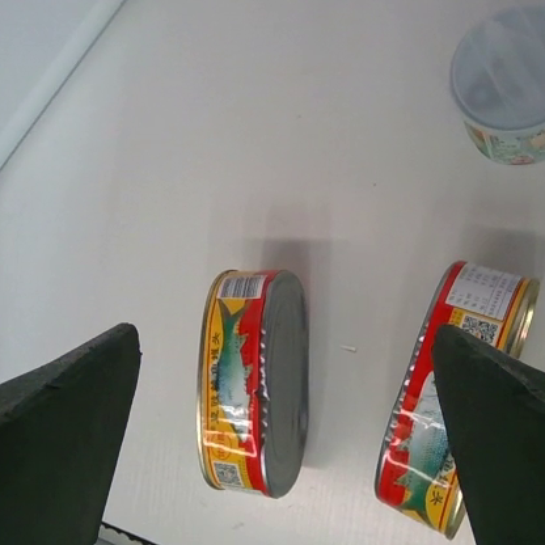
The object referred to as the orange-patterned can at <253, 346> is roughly 13.5 centimetres long.
